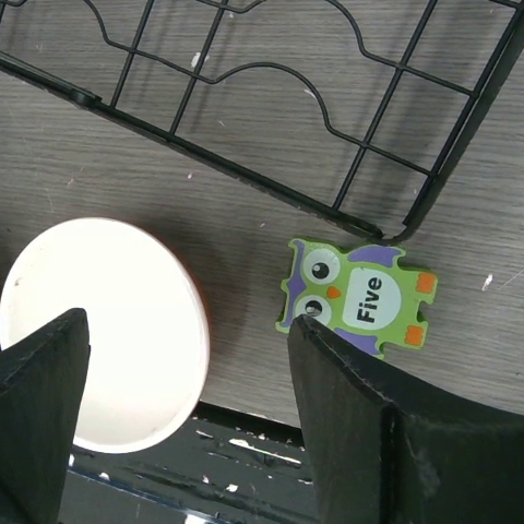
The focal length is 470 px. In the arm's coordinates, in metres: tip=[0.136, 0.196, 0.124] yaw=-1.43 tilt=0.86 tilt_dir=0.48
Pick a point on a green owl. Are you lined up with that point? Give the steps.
Green owl: pixel (348, 288)
Spot straight below the gripper: (267, 286)
Offset right in the picture ≈ 0.044 m
Offset up in the picture ≈ 0.002 m
Picture right, in the arm's axes = (cos(yaw), sin(yaw)) = (cos(-1.43), sin(-1.43)) = (0.140, -0.990)
Picture up, in the arm's axes = (-sin(yaw), cos(yaw)) = (0.990, 0.140)
Move = offset right × picture right + offset up × picture up = 0.044 × (0.140, -0.990) + 0.002 × (0.990, 0.140) = (0.008, -0.043) m
Goal = tip + move = (0.136, 0.196) + (0.008, -0.043) = (0.144, 0.153) m
Distance to move = √(0.008² + (-0.043)²) = 0.044 m
Lined up (within 0.02 m)? 0.044 ≥ 0.02, so no
